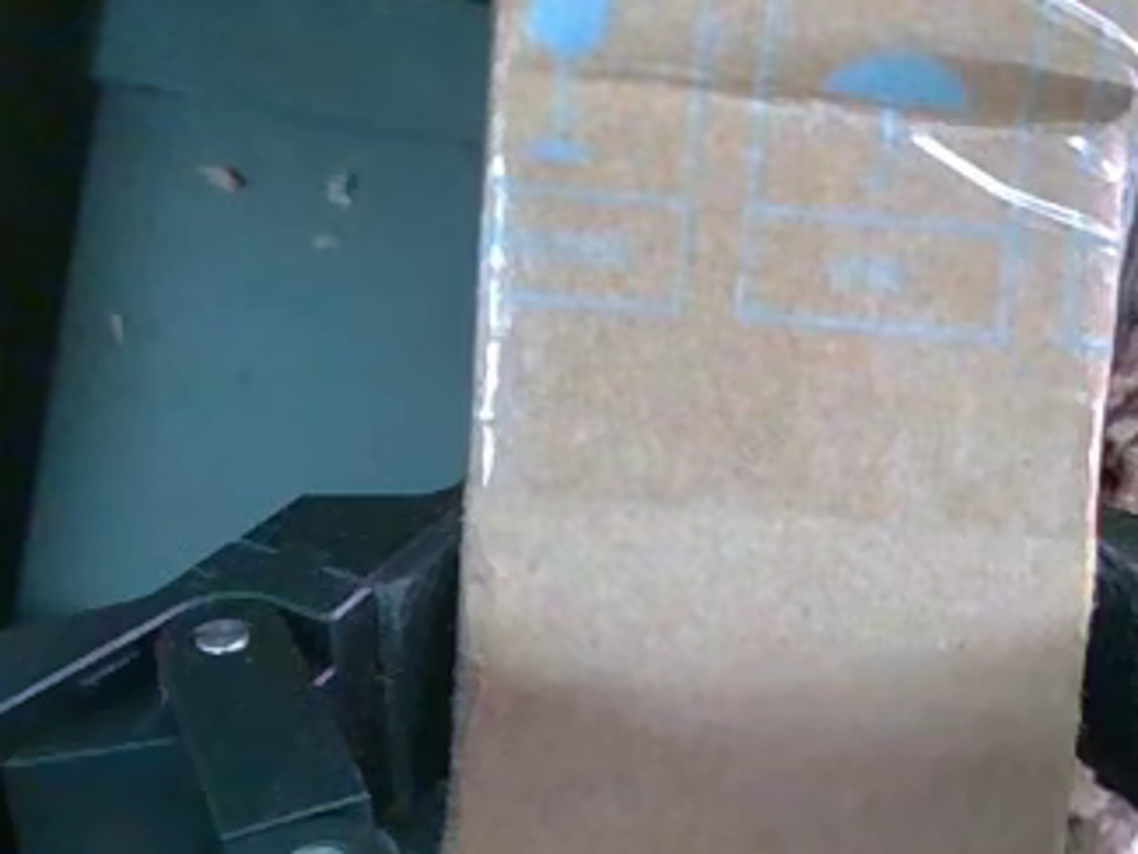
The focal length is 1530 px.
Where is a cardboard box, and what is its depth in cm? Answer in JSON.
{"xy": [814, 124], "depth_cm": 11.7}
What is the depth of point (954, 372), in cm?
12.0
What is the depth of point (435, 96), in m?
0.42
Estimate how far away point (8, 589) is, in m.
0.46
